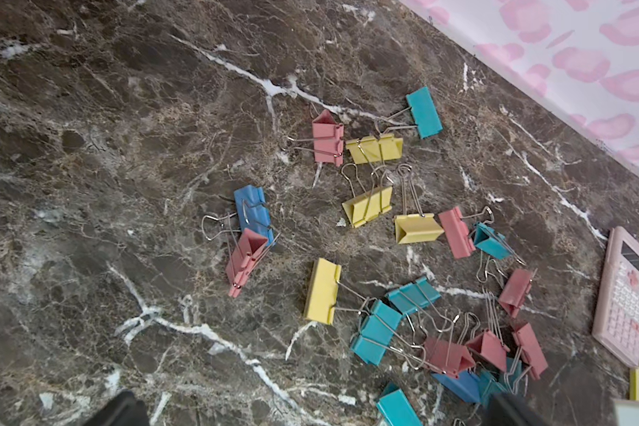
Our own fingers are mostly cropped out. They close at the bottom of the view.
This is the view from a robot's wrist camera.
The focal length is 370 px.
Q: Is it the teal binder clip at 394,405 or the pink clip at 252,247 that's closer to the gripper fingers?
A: The pink clip is the nearer one.
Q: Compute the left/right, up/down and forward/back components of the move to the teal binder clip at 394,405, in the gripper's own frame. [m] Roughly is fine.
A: Go 0.07 metres right, 0.22 metres down and 0.16 metres forward.
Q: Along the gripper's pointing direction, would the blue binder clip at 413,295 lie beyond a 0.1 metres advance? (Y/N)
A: Y.
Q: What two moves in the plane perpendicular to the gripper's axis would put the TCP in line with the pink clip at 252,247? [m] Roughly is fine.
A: To line the gripper up with the pink clip at 252,247 in its own frame, it should move 0.05 metres left and 0.07 metres down.
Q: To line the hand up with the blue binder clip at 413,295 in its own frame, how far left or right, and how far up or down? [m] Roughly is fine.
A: To line the gripper up with the blue binder clip at 413,295 in its own frame, it should move 0.10 metres right and 0.16 metres down.
